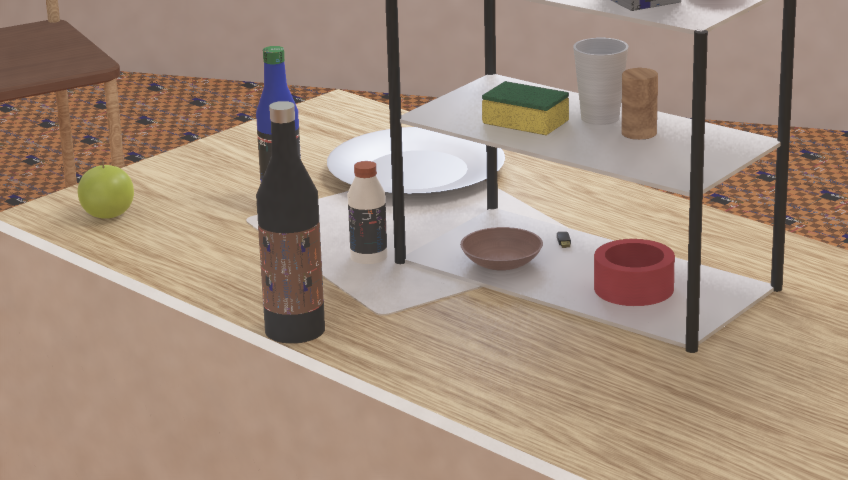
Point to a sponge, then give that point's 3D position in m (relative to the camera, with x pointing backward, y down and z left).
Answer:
[525, 108], at (-2.616, -0.167, -0.129)

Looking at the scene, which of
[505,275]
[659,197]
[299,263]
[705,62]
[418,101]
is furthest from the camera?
[418,101]

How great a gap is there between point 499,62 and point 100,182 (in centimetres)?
273.7

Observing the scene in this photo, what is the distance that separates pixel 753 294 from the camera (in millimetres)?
2638

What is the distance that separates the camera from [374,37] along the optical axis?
560.8 cm

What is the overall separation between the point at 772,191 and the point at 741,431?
2.69 meters

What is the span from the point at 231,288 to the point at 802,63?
288.1 cm

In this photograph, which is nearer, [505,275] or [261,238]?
[261,238]

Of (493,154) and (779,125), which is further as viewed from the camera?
(493,154)

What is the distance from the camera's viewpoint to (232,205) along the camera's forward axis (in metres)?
2.97

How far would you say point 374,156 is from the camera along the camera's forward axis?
122.38 inches

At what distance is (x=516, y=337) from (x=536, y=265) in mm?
197

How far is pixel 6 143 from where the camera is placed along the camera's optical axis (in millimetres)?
5390

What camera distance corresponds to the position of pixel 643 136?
2.59m

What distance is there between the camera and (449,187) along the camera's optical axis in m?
2.97

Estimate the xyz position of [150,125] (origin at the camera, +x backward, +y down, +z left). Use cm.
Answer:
(-548.3, -30.4, 72.7)

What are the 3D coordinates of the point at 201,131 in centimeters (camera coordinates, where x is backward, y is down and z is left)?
(-543.2, -28.6, 58.6)

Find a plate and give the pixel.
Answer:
(422,160)

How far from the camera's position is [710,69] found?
5.35 meters
